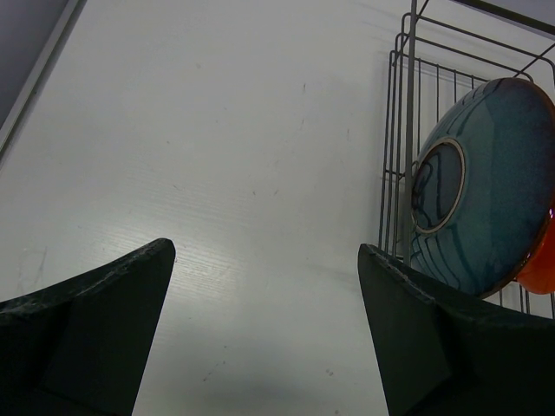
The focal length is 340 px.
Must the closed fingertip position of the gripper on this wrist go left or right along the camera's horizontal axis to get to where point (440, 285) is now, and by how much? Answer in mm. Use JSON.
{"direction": "right", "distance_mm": 52}

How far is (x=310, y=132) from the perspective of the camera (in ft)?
1.45

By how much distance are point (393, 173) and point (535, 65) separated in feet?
1.19

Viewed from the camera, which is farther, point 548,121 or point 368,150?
point 368,150

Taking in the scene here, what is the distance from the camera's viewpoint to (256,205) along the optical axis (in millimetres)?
401

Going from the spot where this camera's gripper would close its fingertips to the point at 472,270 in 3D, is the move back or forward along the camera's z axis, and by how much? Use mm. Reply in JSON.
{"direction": "forward", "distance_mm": 119}

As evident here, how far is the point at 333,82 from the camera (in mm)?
469

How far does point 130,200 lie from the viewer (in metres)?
0.37

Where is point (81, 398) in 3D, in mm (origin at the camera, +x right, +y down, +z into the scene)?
(-49, 46, 84)

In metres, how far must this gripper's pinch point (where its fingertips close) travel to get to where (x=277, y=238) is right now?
0.25

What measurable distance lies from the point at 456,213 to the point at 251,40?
0.35m

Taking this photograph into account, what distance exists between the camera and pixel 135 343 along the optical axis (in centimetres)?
11.4

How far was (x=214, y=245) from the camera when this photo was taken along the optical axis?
0.38m

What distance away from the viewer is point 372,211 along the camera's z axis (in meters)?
0.43

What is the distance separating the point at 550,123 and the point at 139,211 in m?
0.38

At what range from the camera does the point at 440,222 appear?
1.006 ft

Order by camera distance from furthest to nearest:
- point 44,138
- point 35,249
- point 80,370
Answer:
point 44,138, point 35,249, point 80,370

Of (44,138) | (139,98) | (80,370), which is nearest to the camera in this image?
(80,370)

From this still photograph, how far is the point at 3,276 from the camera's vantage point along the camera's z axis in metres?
0.33

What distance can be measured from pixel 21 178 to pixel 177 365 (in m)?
0.26

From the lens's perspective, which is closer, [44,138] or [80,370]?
[80,370]

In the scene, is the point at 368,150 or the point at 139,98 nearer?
the point at 139,98

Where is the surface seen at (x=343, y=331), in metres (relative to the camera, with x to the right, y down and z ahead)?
(0.075, 0.136, 0.384)

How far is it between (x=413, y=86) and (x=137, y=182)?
387 millimetres

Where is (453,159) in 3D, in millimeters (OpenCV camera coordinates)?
(159, -46, 306)

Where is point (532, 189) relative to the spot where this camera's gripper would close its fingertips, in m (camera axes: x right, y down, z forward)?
(0.186, -0.032, 0.089)

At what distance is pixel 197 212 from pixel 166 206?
0.04m
